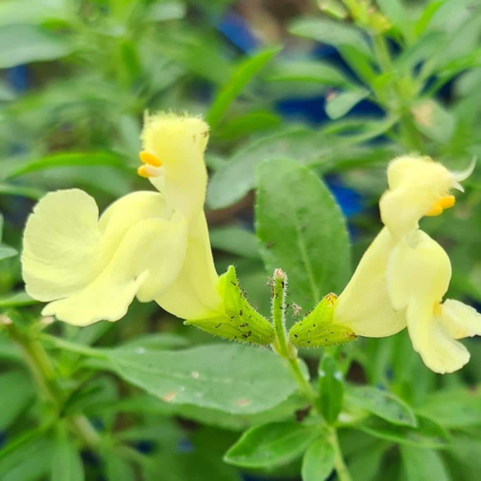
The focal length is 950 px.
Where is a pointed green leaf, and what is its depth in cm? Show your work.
Pixel: (205, 376)
Endpoints: (87, 362), (295, 385)
Size in the image = √((295 - 87)² + (385 - 362)²) = 209 px
Real size ≈ 2.5 cm
Depth = focal length · real size / size in the image = 950 · 2.5 / 209 = 11.4 cm
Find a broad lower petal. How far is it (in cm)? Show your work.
Pixel: (128, 275)
Endpoints: (66, 322), (185, 229)
Size in the image = √((185 - 66)² + (322 - 229)²) = 151 px
Real size ≈ 1.5 cm
Depth = focal length · real size / size in the image = 950 · 1.5 / 151 = 9.4 cm
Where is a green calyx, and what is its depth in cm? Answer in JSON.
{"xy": [236, 315], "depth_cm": 10.2}
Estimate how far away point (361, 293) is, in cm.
9.9
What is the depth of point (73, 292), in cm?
9.6
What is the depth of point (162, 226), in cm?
9.4
